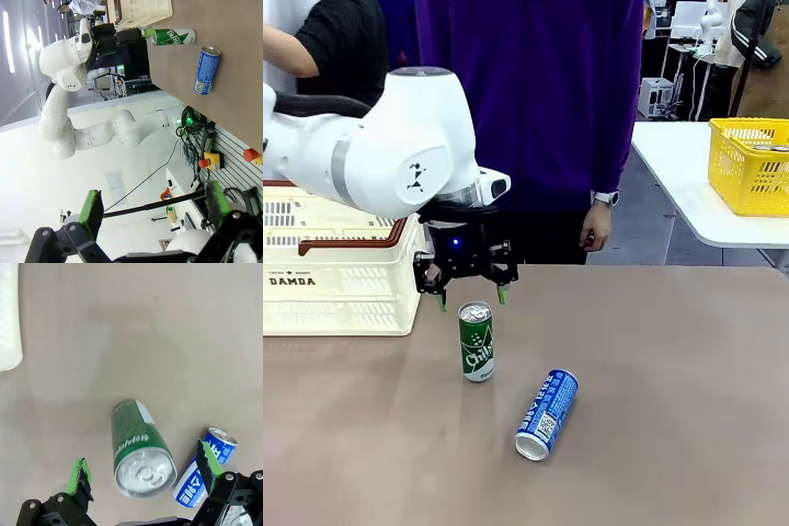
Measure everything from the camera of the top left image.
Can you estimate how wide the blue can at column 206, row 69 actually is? 5.2 centimeters
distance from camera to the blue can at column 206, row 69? 48.9 centimeters
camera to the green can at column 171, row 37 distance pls 53.2 centimeters
